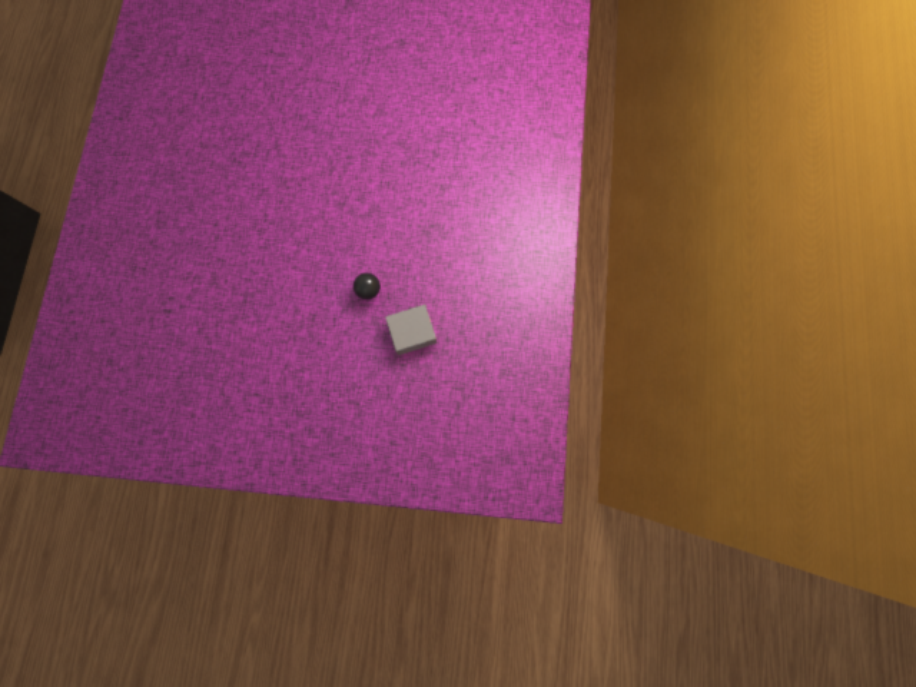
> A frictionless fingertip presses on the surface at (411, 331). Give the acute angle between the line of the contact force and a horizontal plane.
About 90°.
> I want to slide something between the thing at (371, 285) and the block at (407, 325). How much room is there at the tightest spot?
About 1.6 in.
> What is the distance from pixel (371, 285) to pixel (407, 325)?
About 3.3 in.
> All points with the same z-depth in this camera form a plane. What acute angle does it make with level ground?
About 12°.
